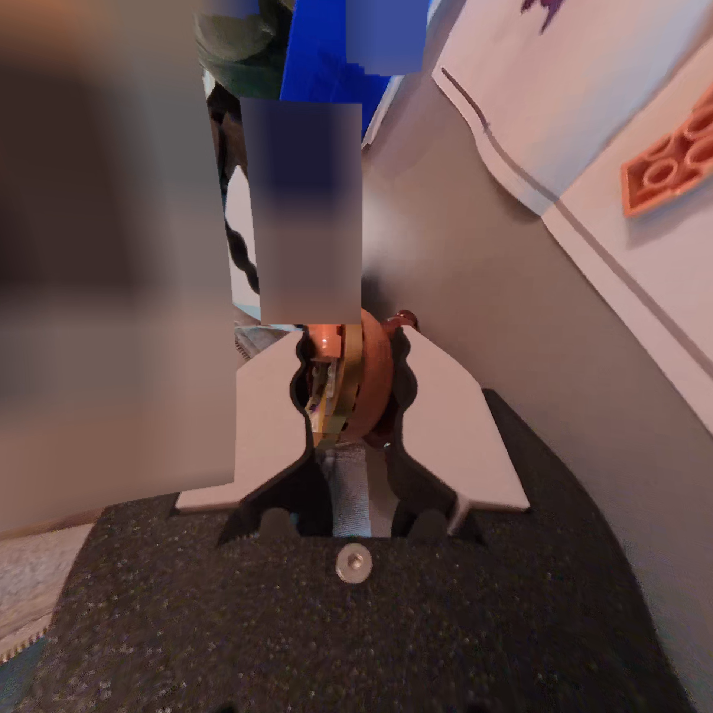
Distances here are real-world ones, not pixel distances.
Between the point at x=527, y=410 and the point at x=451, y=287, the distance is 0.081 m.
When the point at x=451, y=287 and the point at x=687, y=515 are compared by camera distance, the farther is the point at x=451, y=287.
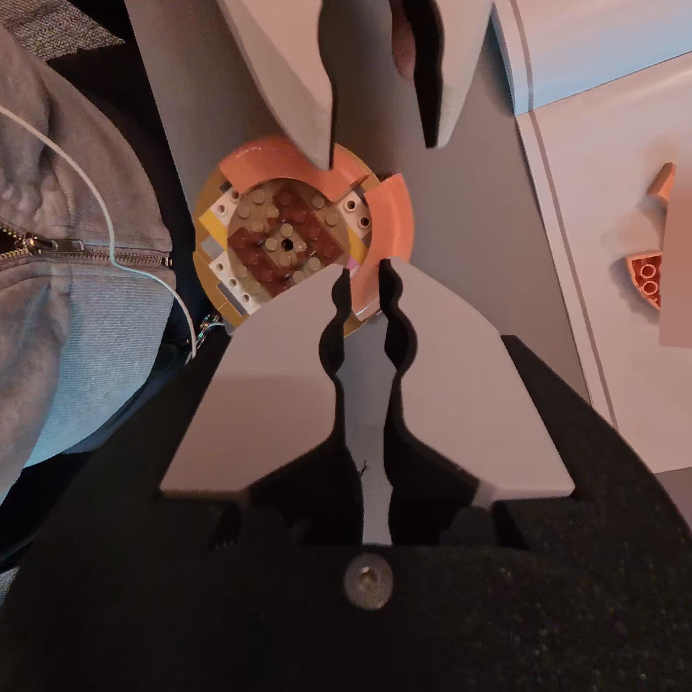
Between the point at x=82, y=565 and the point at x=432, y=514, the distance is 0.215 m.
When the point at x=321, y=409 and the point at x=432, y=514 are compared by camera distance, the farther is the point at x=432, y=514.
